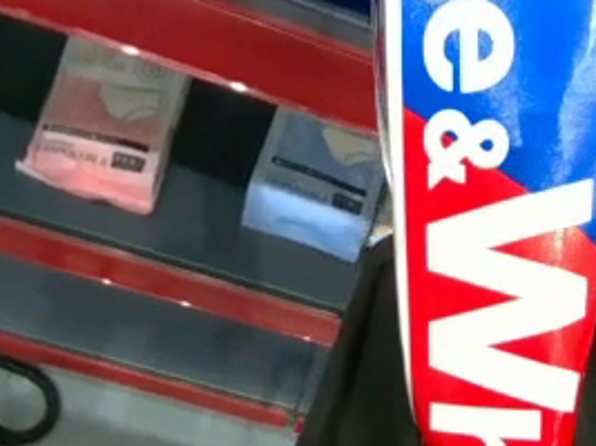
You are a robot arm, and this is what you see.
What's the depth of the point at (97,228) in this frame?
(A) 2775 mm (B) 1416 mm (C) 722 mm (D) 5441 mm
(C)

Between the point at (266,344) and the point at (349,7), which is nearer the lens?
(A) the point at (266,344) (B) the point at (349,7)
(B)

From the camera's point of view, is the point at (1,420) more than 700 mm away?
(A) Yes (B) No
(A)

Camera distance of the point at (217,335)?
(A) 1991 mm (B) 1082 mm
(B)

Let me know the depth of the point at (25,360).
(A) 1114 mm (B) 4541 mm (C) 2249 mm (D) 9168 mm
(A)

I want to know how far the point at (50,340) is from the camera.
(A) 4535 mm (B) 1077 mm (C) 2808 mm (D) 1739 mm
(B)

